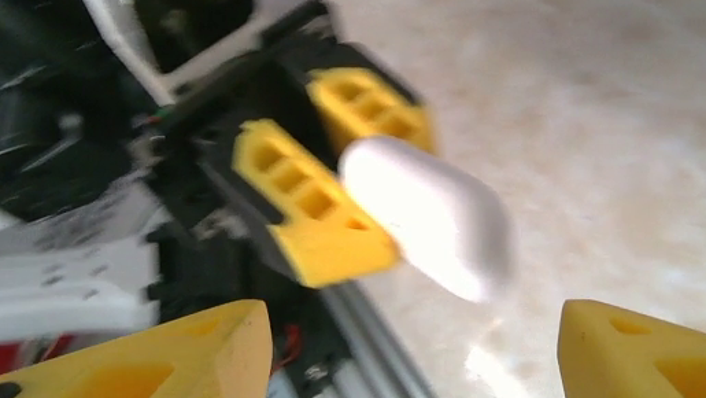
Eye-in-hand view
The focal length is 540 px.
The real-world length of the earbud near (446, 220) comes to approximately 61 millimeters.
